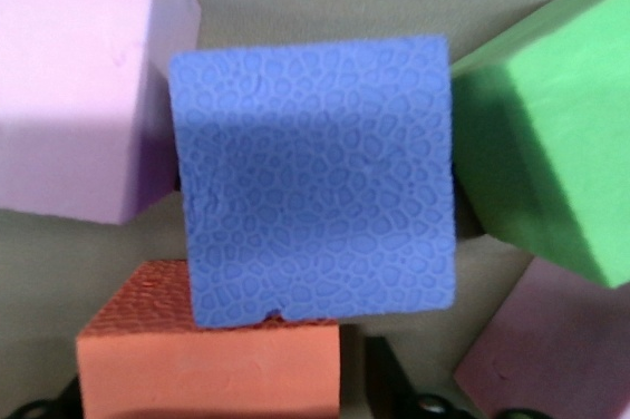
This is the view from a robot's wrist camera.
Q1. So how far is the orange block near [207, 386] from the purple block near [317, 182]? Answer in a sentence.
A1. The straight-line distance between the orange block near [207, 386] and the purple block near [317, 182] is 5.2cm.

Q2. For my lab report, what is the width of the purple block near [317, 182]? Answer in a sentence.
A2. The width of the purple block near [317, 182] is 5.6cm.

Q3. Please report the distance between the lens and the purple block near [317, 182]. Answer in a sentence.
A3. Seen from the camera, the purple block near [317, 182] lies at a depth of 8.9cm.

